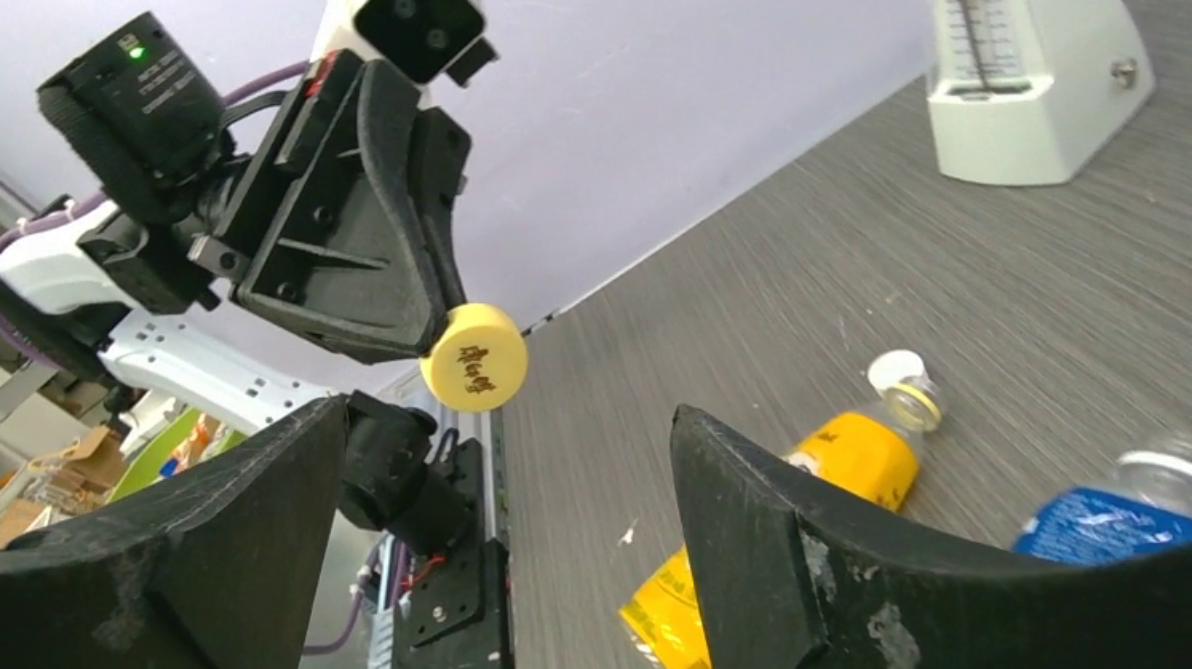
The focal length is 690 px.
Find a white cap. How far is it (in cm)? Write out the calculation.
Location: (897, 366)
Edges: (868, 379), (921, 358)
Size in pixels = √((921 - 868)² + (379 - 358)²) = 57 px
Actual size ≈ 3.2 cm
Distance from the camera = focal length × actual size / size in pixels = 690 × 3.2 / 57 = 38.7 cm
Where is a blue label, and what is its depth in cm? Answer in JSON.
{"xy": [1095, 527], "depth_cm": 25.8}
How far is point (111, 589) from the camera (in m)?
0.065
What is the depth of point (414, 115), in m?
0.254
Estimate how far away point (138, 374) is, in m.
0.534
